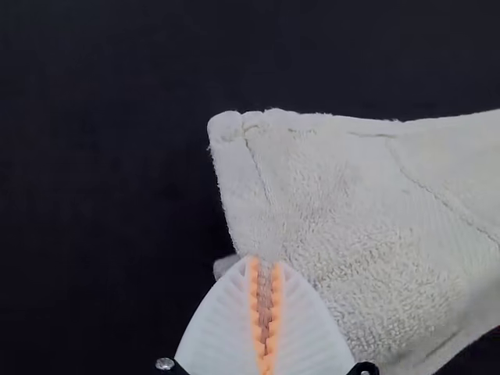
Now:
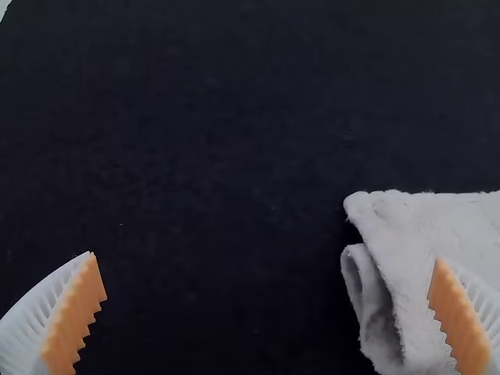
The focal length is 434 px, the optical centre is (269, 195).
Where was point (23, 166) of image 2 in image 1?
out of view
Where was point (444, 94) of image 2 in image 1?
[331, 43]
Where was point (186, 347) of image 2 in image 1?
out of view
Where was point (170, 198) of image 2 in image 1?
[35, 241]
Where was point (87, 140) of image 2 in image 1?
out of view
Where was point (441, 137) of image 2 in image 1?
[328, 96]
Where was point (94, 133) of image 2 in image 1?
out of view
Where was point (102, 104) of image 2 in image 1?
out of view
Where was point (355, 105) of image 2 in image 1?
[217, 84]
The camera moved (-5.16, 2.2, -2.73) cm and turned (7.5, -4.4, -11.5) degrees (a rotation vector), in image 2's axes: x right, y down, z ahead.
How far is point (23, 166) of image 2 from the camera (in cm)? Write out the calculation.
In image 1: out of view, so can't triangulate
Estimated depth ≈ 20.1 cm
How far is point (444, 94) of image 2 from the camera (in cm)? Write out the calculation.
In image 1: (331, 43)
Lens distortion: too large to triangulate
Estimated depth ≈ 26.6 cm
